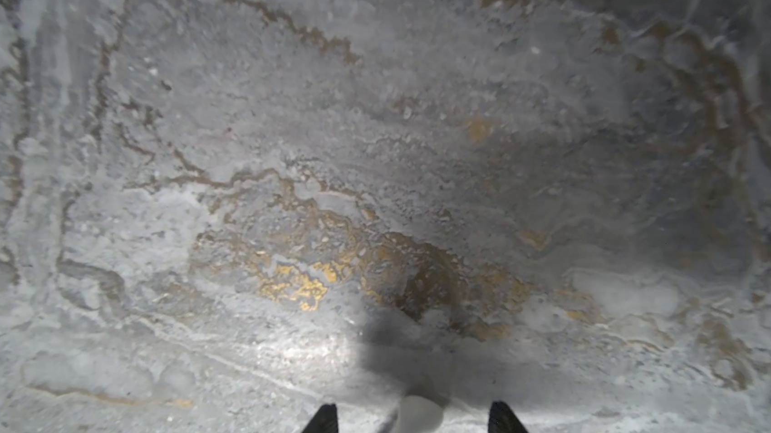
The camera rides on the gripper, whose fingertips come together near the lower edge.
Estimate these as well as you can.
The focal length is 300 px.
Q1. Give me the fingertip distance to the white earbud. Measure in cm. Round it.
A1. About 2 centimeters.

